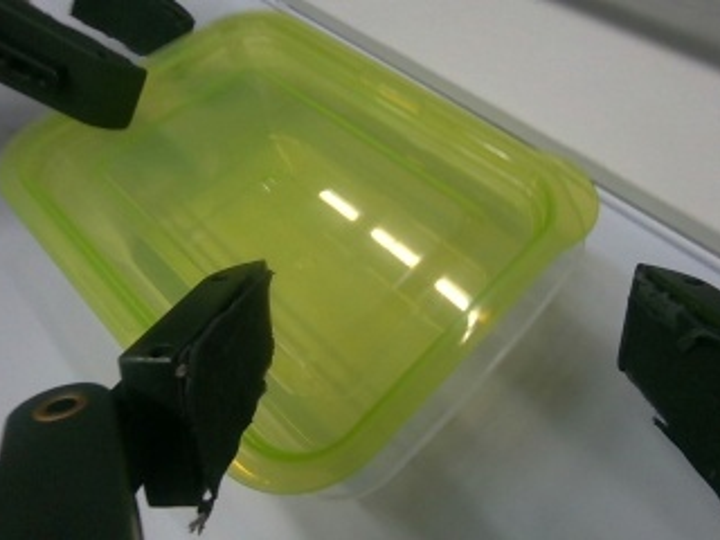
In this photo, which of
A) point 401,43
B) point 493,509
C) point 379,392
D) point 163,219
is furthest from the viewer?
point 401,43

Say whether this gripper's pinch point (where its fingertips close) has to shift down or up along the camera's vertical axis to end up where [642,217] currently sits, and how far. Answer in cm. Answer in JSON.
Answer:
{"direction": "up", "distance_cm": 2.6}

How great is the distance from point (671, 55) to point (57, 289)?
0.266m

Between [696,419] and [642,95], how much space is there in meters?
0.164

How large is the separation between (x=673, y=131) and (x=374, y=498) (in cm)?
17.0

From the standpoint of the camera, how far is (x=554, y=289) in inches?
6.50

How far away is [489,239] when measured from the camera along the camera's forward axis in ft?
0.583

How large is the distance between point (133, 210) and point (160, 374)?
16.1 cm

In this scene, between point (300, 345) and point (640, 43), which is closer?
point (300, 345)

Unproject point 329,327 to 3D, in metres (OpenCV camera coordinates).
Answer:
(-0.010, 0.020, 0.168)

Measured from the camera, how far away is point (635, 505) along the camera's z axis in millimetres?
128

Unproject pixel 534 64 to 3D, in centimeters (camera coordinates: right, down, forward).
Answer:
(7.6, -8.9, 20.7)

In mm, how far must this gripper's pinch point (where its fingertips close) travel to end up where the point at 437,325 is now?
54

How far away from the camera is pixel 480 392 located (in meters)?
0.150

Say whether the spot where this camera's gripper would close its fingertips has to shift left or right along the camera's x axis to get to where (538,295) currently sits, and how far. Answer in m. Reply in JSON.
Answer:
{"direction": "right", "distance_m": 0.044}

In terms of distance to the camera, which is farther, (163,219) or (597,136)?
(163,219)

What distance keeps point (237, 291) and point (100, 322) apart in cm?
12.3

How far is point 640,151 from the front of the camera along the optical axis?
175 millimetres

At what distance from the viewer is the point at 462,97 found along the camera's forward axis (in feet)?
0.684

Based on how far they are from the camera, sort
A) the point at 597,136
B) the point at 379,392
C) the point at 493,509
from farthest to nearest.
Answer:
the point at 597,136
the point at 379,392
the point at 493,509

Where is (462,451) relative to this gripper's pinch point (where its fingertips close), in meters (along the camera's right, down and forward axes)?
(0.013, 0.047, 0.030)

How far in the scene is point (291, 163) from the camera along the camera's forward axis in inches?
8.24

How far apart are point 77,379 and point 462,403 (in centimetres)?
12.7

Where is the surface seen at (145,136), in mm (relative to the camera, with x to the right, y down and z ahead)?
(-95, -59, 224)

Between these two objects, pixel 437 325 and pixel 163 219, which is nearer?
pixel 437 325

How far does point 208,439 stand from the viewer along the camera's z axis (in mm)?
69

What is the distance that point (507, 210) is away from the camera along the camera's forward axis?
0.182 metres
